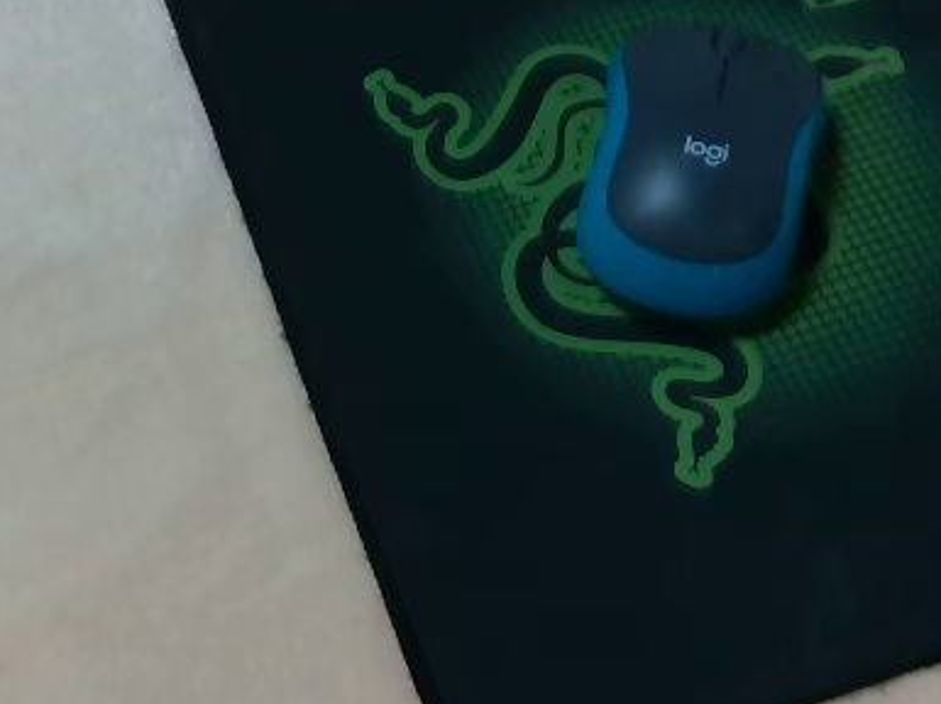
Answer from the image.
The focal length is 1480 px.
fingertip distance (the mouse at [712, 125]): 27.8 cm
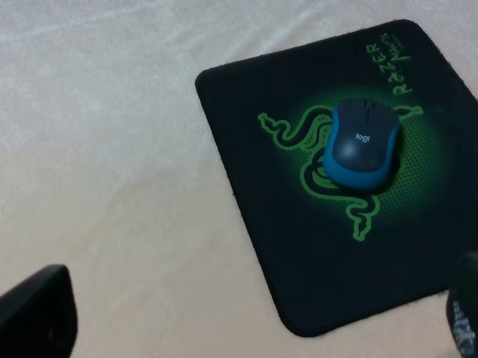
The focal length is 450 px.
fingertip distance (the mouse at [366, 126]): 28.2 cm
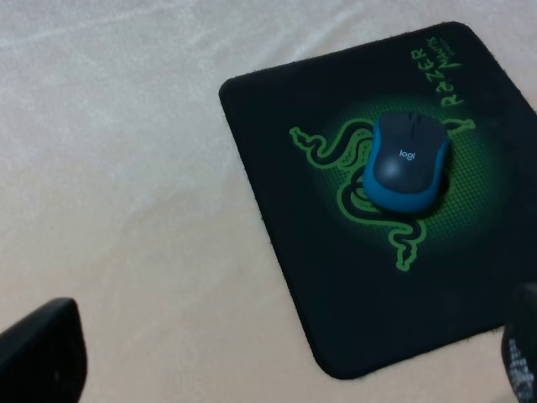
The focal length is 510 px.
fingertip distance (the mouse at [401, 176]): 26.3 cm
